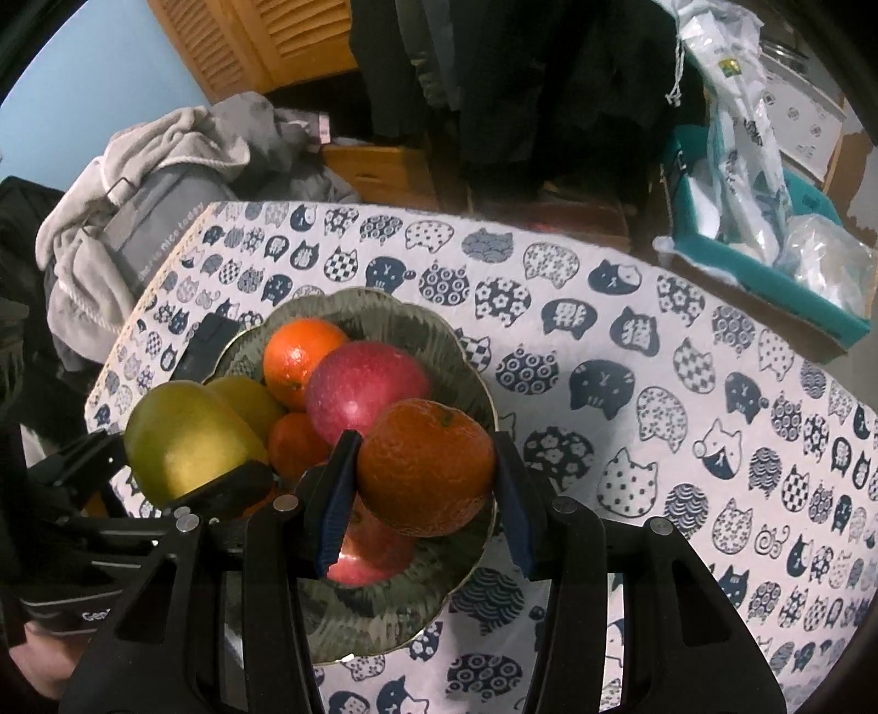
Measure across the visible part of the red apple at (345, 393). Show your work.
Real size ≈ 6.7 cm
Edges: (309, 416), (410, 355)
Apparent size = √((410 - 309)² + (416 - 355)²) = 118 px
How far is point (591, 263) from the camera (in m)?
0.22
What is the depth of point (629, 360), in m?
0.18
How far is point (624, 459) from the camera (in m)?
0.16
